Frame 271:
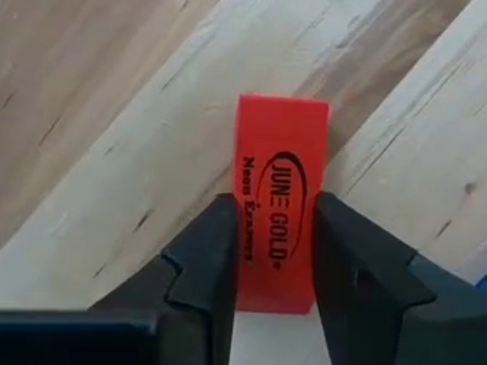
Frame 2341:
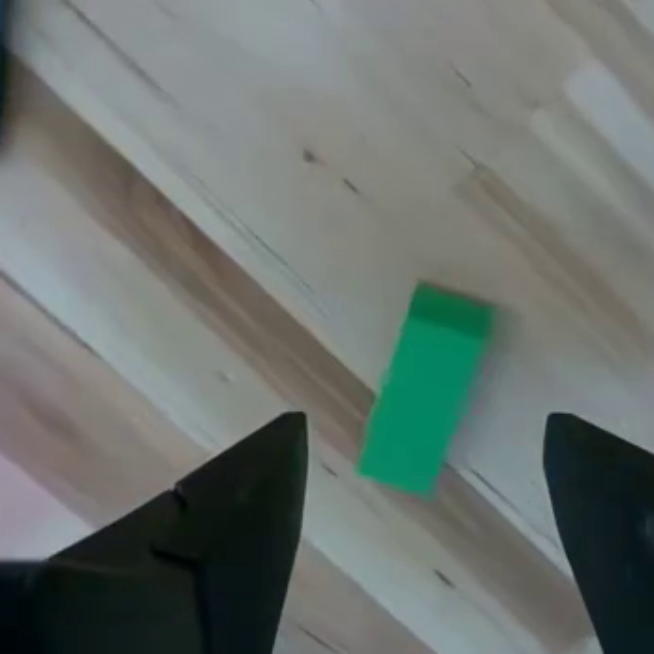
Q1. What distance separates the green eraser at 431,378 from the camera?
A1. roughly 14.4 centimeters

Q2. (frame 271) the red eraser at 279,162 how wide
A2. roughly 1.6 centimeters

